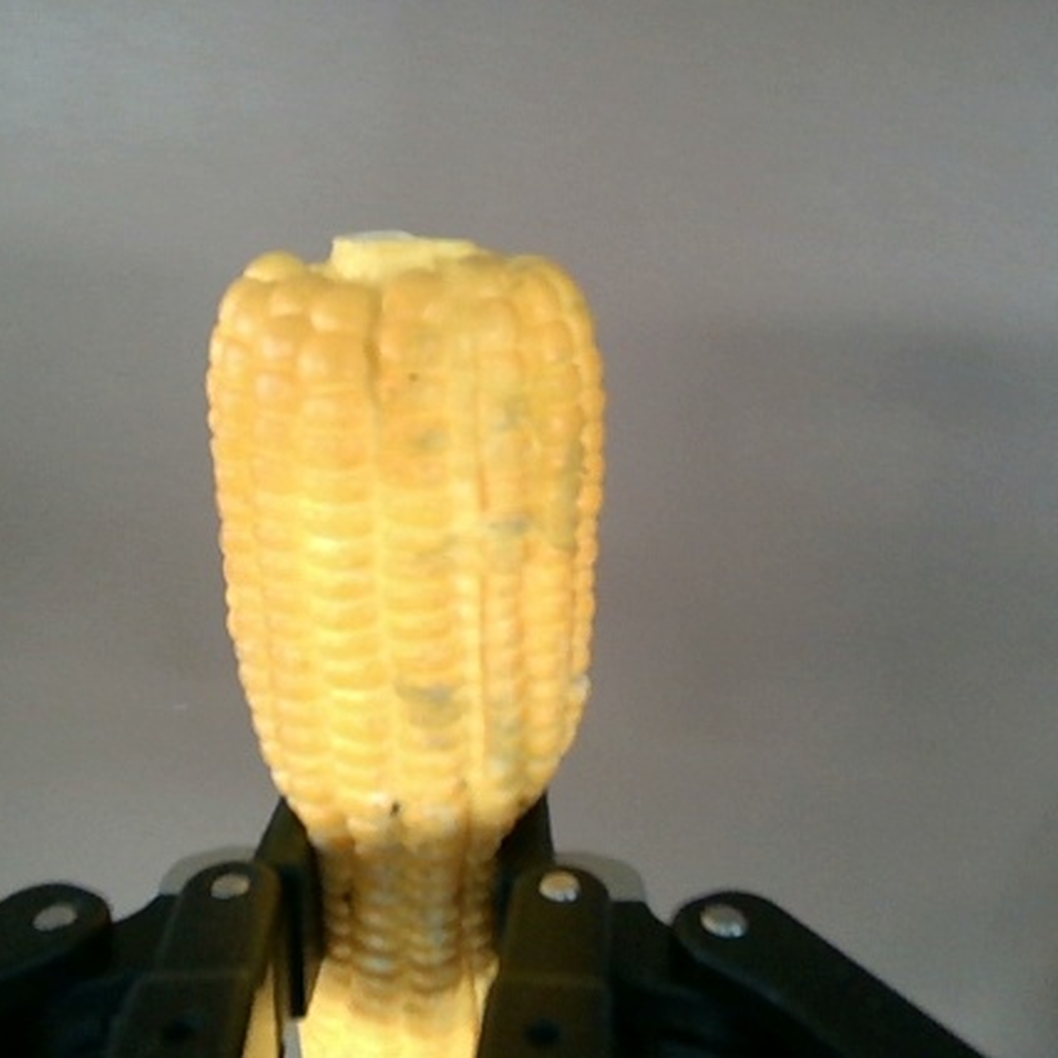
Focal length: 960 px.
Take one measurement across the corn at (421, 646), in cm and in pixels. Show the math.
True span ≈ 4.6 cm
Opposite edges: (237, 646), (589, 646)
Span in pixels = 589 - 237 = 352 px
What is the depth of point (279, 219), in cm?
35.2
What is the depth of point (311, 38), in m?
0.334
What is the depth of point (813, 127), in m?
0.332
